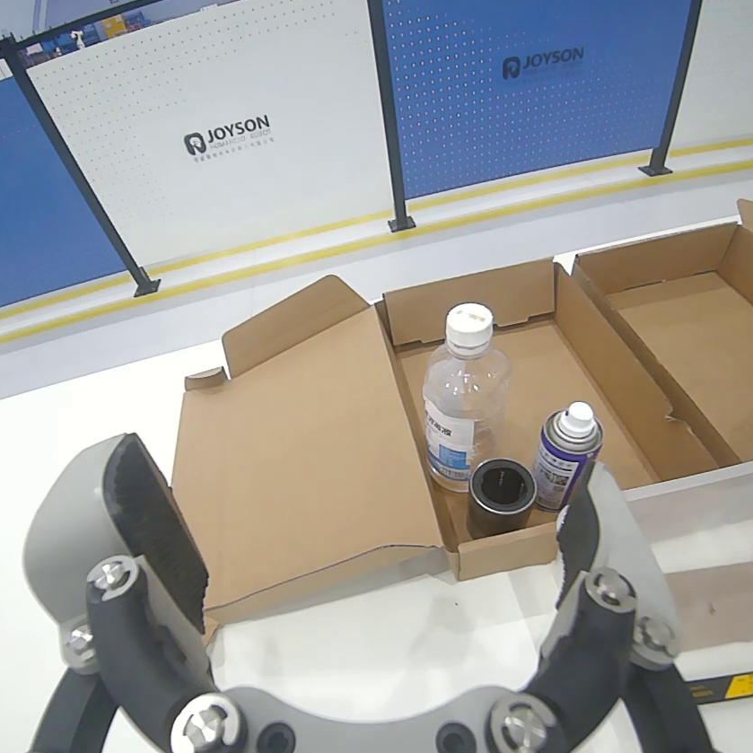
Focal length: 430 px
In this image, is the black cylinder narrower than 3.3 centimetres? Answer in JSON.
=> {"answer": false}
Taking depth into account, what's the distance between the spray can at (568, 451) and the black cylinder at (503, 496)? Give it in centimeters. Answer in JSON.
=> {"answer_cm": 6.2}
In this picture, how far from the camera is the black cylinder? Give it in centimeters. Answer in JSON.
=> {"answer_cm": 34.4}
